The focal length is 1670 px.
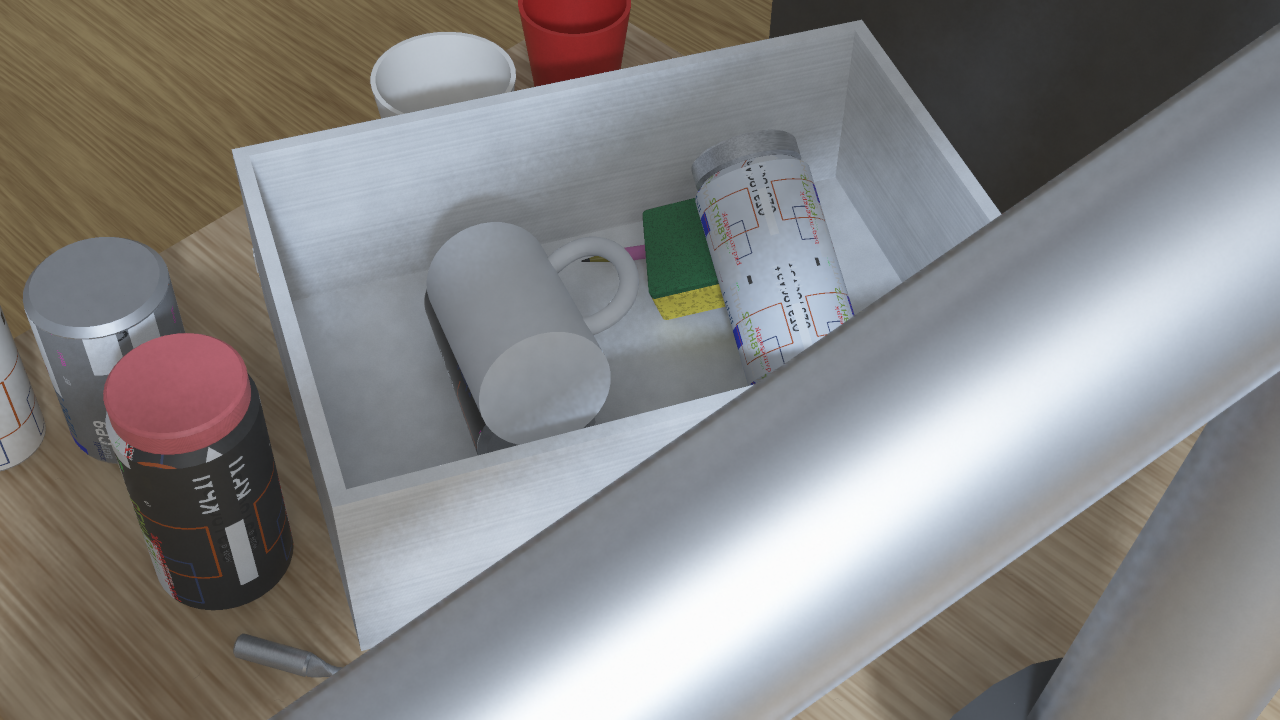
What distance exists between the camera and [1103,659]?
22.74 inches

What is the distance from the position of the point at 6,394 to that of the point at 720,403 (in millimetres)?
383

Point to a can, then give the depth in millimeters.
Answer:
[96,323], 844 millimeters

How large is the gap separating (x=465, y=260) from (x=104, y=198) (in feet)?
4.91

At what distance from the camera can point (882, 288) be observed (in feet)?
3.35

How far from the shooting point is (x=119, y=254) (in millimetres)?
878

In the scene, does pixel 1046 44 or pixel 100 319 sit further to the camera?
pixel 1046 44

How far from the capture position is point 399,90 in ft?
3.42

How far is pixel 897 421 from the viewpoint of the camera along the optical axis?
35.1 centimetres

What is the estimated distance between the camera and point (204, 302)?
1008 millimetres

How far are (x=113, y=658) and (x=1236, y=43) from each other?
0.80 metres

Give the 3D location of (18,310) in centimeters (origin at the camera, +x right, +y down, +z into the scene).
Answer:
(-76.6, -6.1, 205.9)

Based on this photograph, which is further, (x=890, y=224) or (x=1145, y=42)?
(x=1145, y=42)

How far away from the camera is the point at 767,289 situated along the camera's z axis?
892 millimetres

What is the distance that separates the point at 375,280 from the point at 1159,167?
0.71 m

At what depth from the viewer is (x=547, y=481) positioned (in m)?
0.80

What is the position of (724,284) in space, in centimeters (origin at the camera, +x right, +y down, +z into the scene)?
(4.6, -4.1, 91.5)

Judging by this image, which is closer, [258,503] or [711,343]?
[258,503]
